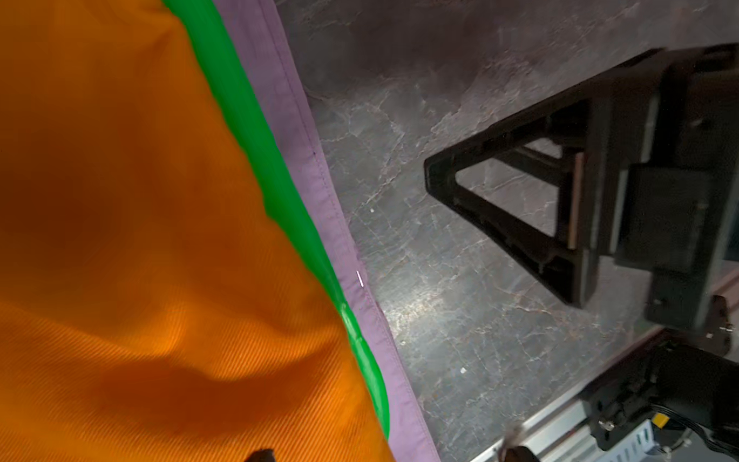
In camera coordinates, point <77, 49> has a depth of 5.6 inches.
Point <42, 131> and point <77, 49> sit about 1.2 inches from each other.
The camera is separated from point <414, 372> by 11.1 inches.
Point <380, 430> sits 5.3 inches from the camera.
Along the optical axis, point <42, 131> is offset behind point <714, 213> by 2.3 inches.
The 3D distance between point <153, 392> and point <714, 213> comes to 7.3 inches.
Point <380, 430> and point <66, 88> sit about 6.6 inches from each other.
